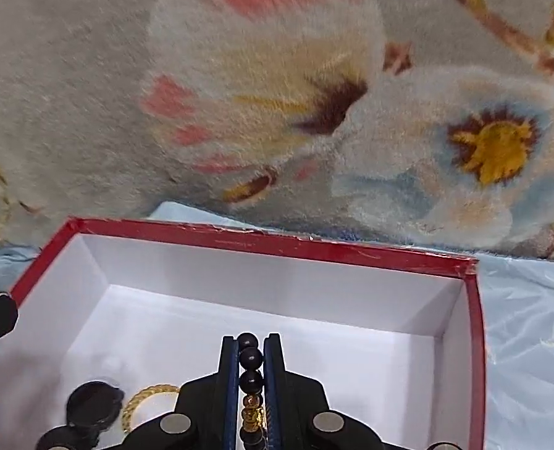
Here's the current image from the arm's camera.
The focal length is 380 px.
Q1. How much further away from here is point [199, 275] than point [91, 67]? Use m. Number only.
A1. 0.057

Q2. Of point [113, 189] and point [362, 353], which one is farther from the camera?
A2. point [113, 189]

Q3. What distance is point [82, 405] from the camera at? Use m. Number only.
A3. 0.242

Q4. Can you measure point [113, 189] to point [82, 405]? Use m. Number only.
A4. 0.205

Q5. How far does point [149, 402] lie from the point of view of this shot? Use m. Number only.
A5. 0.260

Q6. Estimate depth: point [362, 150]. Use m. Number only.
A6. 0.274

